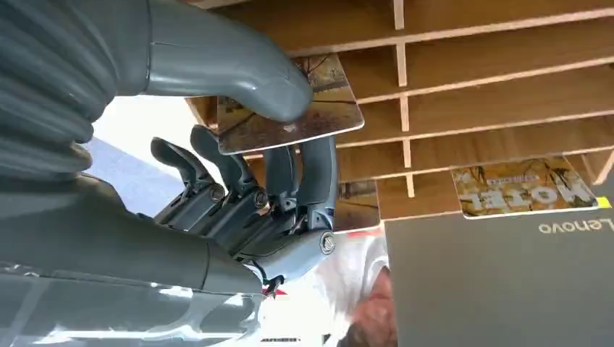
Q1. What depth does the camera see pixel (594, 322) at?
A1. 0.251 m

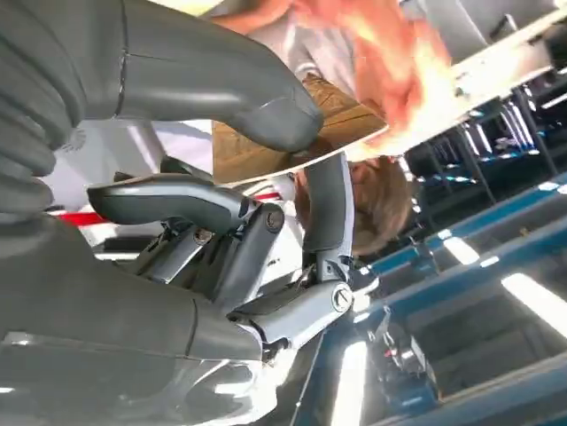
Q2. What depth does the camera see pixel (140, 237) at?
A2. 1.342 m

